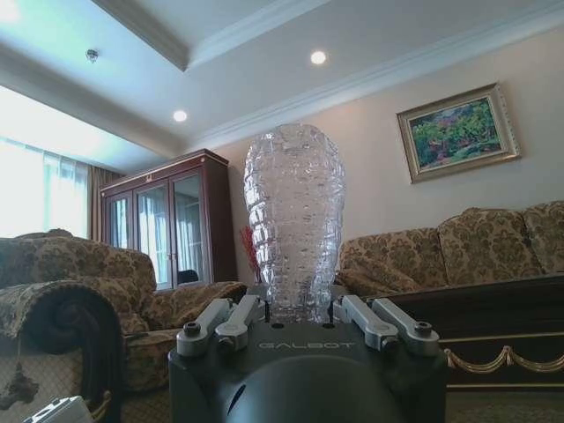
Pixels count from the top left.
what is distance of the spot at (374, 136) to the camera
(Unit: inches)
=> Roughly 121.6 inches.
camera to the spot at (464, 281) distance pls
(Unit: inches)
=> Roughly 87.5 inches.
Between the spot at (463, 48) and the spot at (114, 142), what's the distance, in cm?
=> Roughly 337.1 centimetres.
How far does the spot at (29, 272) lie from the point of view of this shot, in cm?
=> Roughly 151.0 centimetres.
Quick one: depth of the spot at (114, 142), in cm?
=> Roughly 352.5 centimetres.
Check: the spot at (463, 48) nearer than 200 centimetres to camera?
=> No.
